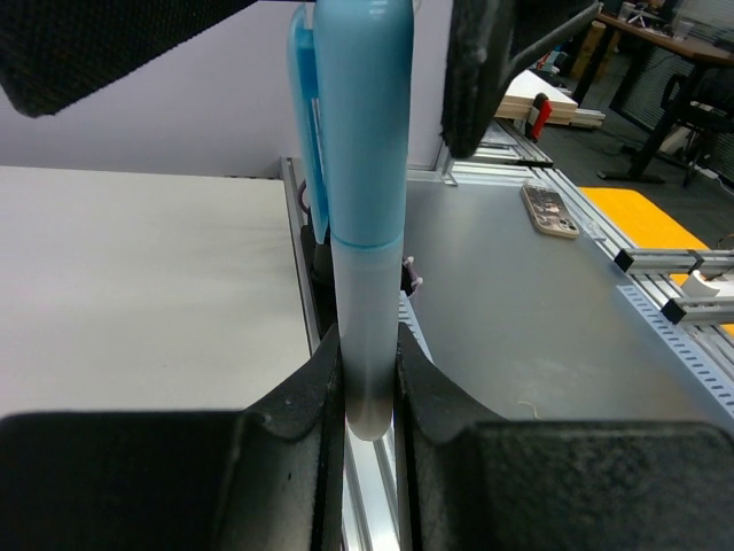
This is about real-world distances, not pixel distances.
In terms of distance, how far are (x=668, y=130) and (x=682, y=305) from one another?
3.381 m

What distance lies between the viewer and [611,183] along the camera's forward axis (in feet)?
10.460

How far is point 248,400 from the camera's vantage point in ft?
1.354

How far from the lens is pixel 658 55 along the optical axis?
3.810m

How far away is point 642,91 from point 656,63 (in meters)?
0.231

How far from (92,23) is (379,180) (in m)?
0.049

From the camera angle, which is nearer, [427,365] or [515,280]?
[427,365]

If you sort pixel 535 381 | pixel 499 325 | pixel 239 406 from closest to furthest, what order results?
pixel 239 406, pixel 535 381, pixel 499 325

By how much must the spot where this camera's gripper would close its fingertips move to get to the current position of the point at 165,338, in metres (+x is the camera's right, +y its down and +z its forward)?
(-0.205, 0.042, 0.297)

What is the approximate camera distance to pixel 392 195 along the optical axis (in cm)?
7.5

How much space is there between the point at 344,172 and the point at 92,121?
73.4cm

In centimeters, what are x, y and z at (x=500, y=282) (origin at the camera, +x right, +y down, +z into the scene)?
(17.6, 0.8, 62.1)

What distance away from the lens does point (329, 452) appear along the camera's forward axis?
0.076 m

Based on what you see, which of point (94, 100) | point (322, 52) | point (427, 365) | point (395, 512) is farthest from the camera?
point (94, 100)

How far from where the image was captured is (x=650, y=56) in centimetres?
388.5

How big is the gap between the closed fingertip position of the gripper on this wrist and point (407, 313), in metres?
0.391

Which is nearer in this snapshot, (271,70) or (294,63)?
(294,63)

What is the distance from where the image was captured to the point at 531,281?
2.090 ft

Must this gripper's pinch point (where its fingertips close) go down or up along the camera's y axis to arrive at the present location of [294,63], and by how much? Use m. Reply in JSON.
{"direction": "up", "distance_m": 0.051}

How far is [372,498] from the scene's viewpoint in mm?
368

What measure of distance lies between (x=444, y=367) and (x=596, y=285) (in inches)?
12.67

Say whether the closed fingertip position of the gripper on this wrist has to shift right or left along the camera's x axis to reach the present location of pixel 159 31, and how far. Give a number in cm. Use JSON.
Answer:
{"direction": "left", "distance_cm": 3.7}

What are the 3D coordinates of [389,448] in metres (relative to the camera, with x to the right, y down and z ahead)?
(0.014, 0.154, 0.403)

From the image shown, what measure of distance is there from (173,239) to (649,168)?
3.969 meters

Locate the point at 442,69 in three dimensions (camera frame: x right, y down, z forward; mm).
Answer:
(112, -338, 728)

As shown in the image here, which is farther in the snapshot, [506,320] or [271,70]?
[271,70]

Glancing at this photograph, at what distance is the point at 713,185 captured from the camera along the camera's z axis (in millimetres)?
3571
